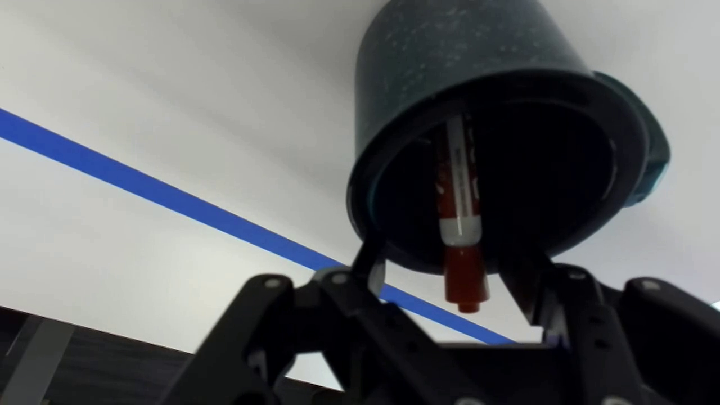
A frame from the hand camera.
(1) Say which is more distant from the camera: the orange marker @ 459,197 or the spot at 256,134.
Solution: the spot at 256,134
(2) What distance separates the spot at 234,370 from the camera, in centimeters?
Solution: roughly 8.5 centimetres
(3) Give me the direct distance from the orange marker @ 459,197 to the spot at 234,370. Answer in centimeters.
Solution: roughly 10.4 centimetres
